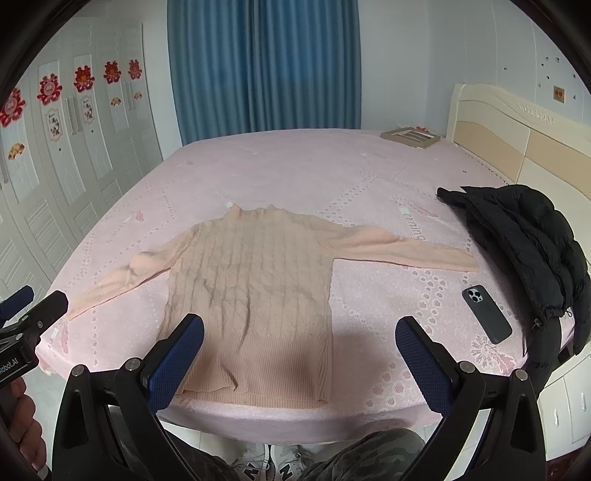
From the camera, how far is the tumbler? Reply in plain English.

No tumbler in view, so I can't say.

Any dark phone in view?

Yep

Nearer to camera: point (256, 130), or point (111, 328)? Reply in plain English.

Point (256, 130) and point (111, 328) differ in depth, and the closer of them is point (111, 328).

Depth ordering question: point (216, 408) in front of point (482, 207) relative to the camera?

Yep

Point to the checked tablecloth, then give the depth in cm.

There isn't a checked tablecloth in this view.

